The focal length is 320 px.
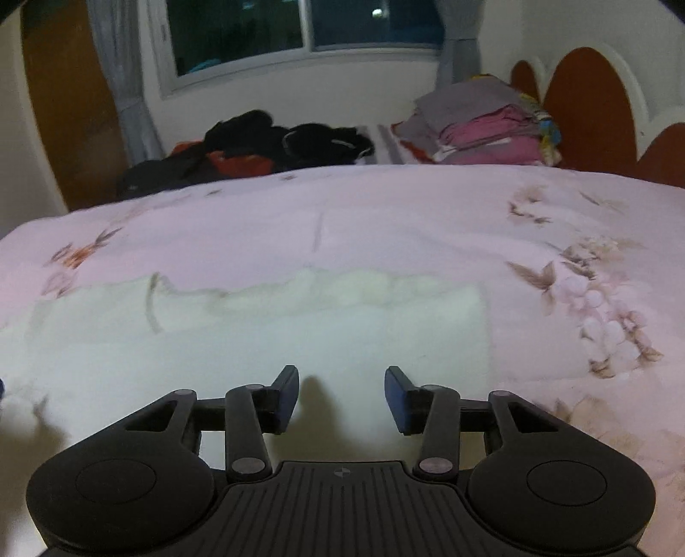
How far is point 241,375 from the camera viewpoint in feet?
0.618

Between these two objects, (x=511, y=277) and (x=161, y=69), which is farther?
(x=161, y=69)

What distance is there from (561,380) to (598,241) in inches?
8.03

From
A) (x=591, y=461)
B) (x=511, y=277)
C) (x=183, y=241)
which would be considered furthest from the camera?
(x=183, y=241)

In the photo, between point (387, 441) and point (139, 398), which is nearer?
point (387, 441)

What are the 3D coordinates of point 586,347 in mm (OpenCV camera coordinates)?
(182, 38, 186)

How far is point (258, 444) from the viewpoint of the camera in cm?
6.6

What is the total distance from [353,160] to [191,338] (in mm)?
1031

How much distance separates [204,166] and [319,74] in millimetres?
934

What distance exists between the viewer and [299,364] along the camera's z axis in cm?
19.2

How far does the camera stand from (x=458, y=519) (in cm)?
4.1

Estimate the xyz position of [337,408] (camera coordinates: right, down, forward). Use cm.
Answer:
(-0.3, 6.2, 16.9)

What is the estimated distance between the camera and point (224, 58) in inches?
53.54

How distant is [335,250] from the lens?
27.6 cm

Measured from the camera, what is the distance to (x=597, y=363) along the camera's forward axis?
0.174 meters

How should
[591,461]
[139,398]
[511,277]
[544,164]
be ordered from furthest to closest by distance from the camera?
1. [544,164]
2. [511,277]
3. [139,398]
4. [591,461]

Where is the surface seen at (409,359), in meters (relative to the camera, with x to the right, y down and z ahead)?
(0.041, 0.038, 0.188)

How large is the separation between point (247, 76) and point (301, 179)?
153.6 centimetres

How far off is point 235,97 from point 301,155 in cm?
87.4

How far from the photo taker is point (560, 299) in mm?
221

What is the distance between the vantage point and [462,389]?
170 millimetres

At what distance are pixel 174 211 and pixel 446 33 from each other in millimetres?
1708

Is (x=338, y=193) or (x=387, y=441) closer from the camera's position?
(x=387, y=441)
